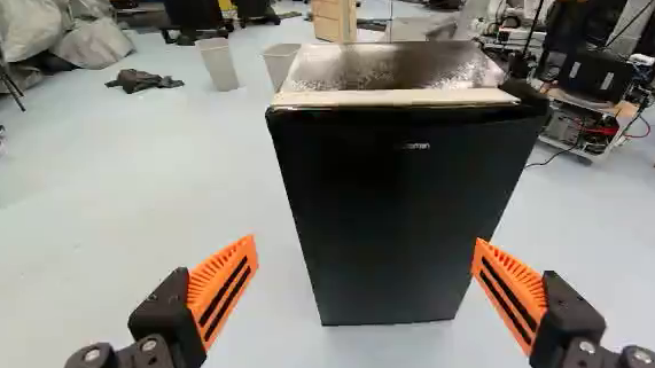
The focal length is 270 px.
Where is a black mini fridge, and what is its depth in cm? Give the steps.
Location: (404, 154)
Endpoints: (284, 186), (517, 179)
Apparent span = √((517 − 284)² + (186 − 179)²) = 233 px
Actual span ≈ 45.8 cm
Depth = focal length × actual span / apparent span = 270 × 45.8 / 233 = 53.1 cm
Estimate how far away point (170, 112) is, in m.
2.161
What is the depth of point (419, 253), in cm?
68.5
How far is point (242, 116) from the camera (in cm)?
210.9
